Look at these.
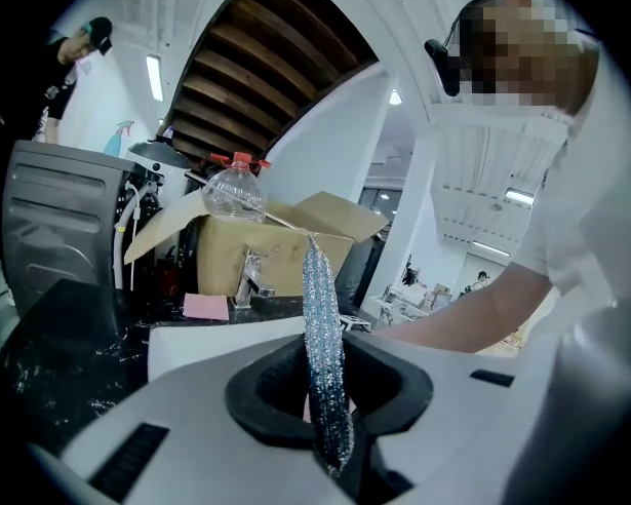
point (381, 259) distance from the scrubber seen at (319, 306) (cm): 165
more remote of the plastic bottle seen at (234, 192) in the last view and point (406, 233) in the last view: point (406, 233) in the last view
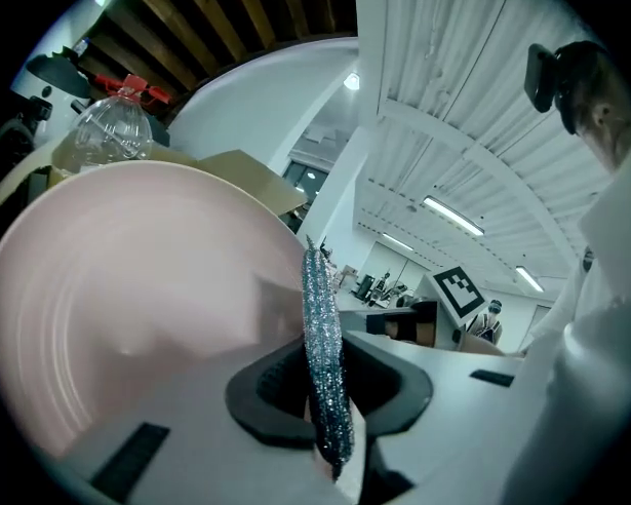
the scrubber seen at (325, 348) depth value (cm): 8
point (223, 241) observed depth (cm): 13
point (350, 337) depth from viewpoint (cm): 8
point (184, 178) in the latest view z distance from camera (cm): 10
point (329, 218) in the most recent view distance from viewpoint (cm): 154
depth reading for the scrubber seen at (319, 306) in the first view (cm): 9
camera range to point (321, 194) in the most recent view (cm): 157
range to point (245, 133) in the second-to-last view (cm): 150
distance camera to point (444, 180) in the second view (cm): 180
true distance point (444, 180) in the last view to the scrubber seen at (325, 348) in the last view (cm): 284
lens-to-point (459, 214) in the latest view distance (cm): 174
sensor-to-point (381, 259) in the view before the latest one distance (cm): 158
